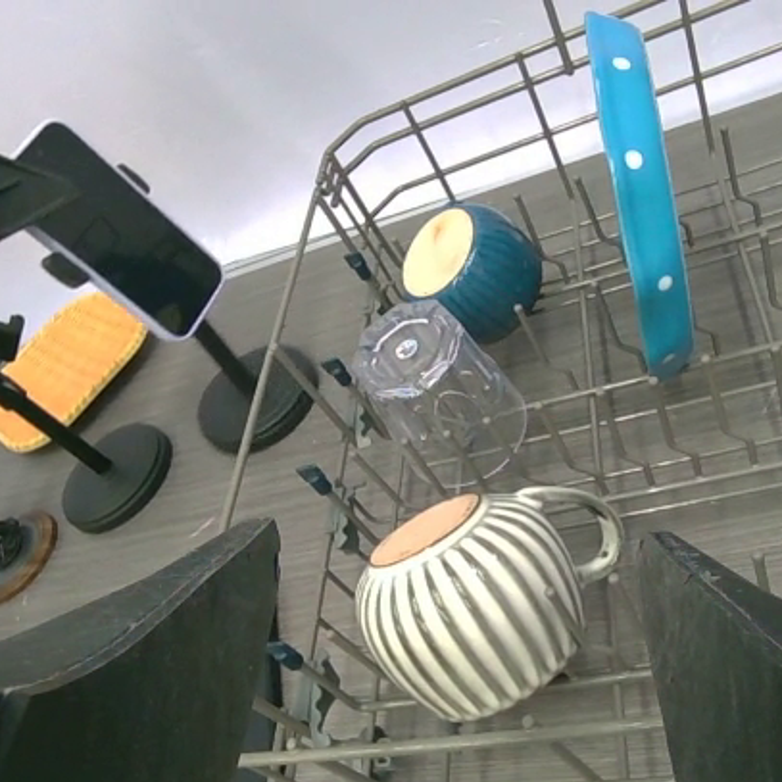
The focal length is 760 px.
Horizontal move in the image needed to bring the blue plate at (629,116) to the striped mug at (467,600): left.
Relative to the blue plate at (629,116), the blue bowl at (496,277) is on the left in the image.
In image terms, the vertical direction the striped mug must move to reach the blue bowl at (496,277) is up.
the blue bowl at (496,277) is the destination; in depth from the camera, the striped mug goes farther
